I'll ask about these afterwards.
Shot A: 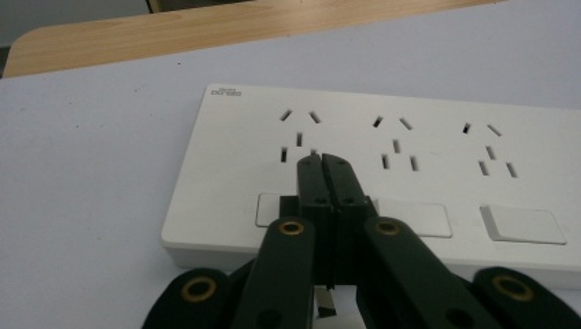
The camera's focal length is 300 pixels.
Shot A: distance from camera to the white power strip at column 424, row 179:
125 mm.
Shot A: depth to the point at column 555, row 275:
112 mm.
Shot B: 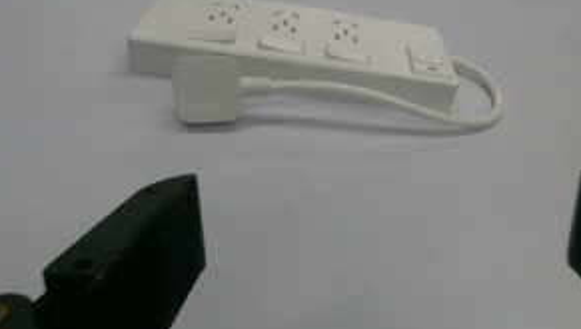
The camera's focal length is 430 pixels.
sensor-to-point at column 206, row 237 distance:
202 mm.
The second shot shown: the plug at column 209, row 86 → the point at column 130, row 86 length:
64 mm.
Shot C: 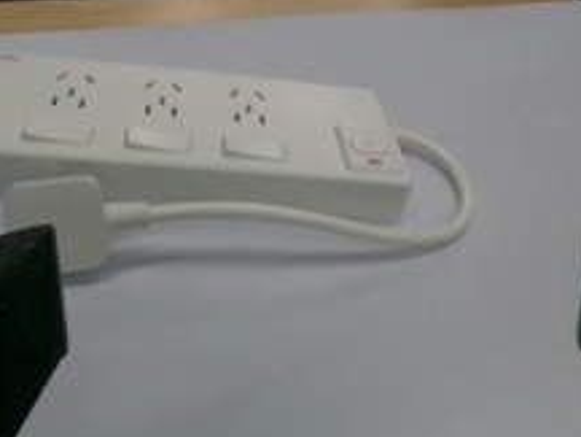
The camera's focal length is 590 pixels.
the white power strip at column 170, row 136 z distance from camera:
265 mm.
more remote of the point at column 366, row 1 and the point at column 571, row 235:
The point at column 366, row 1.
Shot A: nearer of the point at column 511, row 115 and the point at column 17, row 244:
The point at column 17, row 244.
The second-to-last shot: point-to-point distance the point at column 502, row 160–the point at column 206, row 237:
186 mm.
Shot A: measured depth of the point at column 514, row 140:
141 mm.
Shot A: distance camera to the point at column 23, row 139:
156 mm.
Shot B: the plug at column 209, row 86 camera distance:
245 mm.
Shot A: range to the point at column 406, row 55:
216 mm.
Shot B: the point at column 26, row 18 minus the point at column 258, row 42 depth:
43 mm.
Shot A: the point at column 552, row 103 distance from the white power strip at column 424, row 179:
143 mm.
